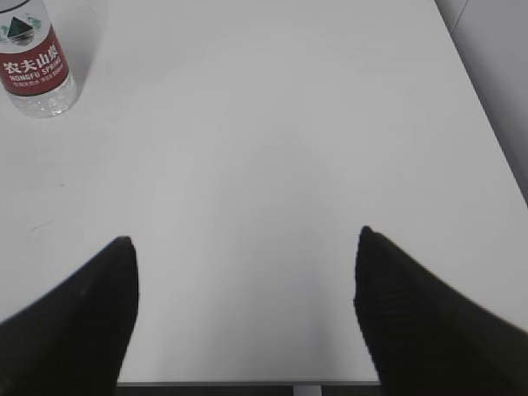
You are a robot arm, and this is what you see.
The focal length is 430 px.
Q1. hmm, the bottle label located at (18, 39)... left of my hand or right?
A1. left

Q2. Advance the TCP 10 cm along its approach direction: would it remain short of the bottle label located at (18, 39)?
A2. Yes.

